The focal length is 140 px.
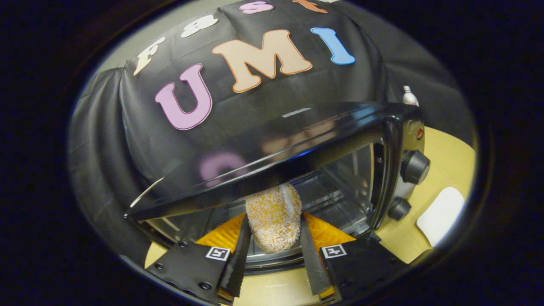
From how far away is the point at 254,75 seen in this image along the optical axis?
456 millimetres

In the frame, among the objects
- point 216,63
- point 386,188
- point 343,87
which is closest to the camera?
point 386,188

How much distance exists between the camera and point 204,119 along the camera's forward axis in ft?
1.704

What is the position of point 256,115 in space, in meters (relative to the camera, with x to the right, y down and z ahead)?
(-0.074, -0.201, 0.535)

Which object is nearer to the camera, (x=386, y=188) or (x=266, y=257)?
(x=386, y=188)

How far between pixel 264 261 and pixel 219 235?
0.128 meters

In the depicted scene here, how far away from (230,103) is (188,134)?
0.255 metres

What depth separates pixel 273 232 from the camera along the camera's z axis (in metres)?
0.106

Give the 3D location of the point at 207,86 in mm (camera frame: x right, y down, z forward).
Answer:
(-284, -347, 454)

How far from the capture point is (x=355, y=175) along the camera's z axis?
15.8cm

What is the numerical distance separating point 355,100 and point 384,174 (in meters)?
0.620

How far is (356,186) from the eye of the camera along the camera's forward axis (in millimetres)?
164

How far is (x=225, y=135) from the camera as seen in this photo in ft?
1.836

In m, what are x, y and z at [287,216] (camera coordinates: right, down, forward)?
(0.011, 0.059, 0.113)

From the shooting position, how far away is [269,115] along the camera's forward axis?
0.541m

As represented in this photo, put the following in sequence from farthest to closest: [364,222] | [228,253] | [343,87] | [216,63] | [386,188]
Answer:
[343,87] > [216,63] > [364,222] > [386,188] > [228,253]

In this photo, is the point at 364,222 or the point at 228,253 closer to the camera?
the point at 228,253

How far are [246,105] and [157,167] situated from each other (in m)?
0.626

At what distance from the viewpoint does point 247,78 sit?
0.458m

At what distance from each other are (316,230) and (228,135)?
549 millimetres

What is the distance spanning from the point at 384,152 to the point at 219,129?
57.8cm

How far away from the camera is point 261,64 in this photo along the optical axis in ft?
1.424
